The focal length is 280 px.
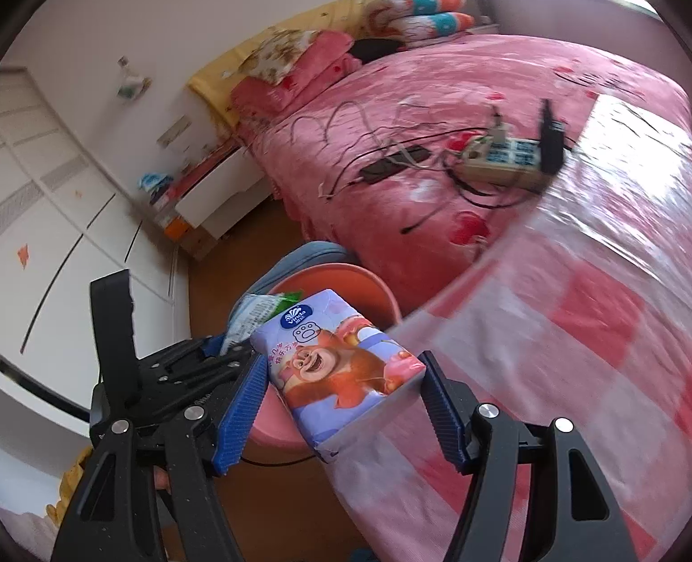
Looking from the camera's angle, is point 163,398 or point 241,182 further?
point 241,182

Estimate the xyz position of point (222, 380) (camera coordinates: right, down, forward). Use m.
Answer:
(-0.075, 0.059, 0.147)

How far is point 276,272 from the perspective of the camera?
43.4 centimetres

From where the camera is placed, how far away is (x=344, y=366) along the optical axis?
0.106 metres

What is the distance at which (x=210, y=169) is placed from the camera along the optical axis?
1315 millimetres

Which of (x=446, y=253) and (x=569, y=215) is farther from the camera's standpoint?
(x=446, y=253)

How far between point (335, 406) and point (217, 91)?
192.0 cm

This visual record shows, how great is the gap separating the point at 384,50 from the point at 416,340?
1.860 m

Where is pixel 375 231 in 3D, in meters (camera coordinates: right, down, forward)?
(0.044, -0.074, 0.408)

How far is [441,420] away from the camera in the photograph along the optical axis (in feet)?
0.263

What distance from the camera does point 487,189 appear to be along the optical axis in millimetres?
332

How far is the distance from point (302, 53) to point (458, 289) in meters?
1.467

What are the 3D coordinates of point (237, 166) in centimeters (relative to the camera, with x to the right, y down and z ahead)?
(-57.9, -61.7, 131.9)

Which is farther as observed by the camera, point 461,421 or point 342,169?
point 342,169

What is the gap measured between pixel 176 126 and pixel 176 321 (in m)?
1.273

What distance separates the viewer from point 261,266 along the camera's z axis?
4.353ft

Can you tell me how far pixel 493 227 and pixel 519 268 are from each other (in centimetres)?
15.1

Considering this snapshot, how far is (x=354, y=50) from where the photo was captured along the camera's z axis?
1225 mm

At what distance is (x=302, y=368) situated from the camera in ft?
0.359

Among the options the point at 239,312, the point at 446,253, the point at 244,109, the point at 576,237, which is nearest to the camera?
the point at 576,237

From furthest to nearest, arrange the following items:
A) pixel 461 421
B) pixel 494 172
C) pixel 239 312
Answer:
1. pixel 494 172
2. pixel 239 312
3. pixel 461 421

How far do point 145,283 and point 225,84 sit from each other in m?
1.300

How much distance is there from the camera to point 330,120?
82.2cm
